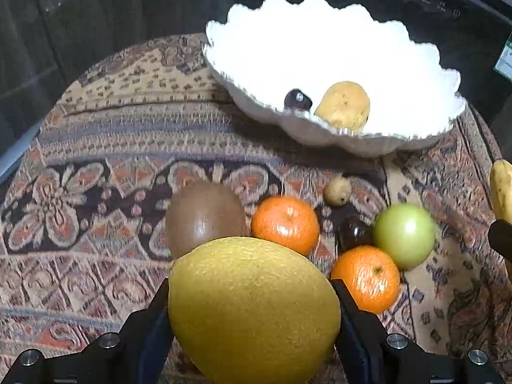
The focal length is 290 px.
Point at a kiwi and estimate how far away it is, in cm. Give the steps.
Pixel: (204, 215)
Edges: (165, 225), (241, 201)
Size in pixels = √((241 − 165)² + (225 − 201)²) = 80 px
True size ≈ 5.0 cm
Distance from the camera = focal length × true size / size in pixels = 290 × 5.0 / 80 = 18.1 cm
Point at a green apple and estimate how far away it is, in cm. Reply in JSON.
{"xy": [405, 232], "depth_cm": 17.8}
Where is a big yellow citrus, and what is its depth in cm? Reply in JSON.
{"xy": [254, 320], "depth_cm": 7.5}
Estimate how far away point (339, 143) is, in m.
0.218
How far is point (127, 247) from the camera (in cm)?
20.6
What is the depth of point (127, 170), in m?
0.247
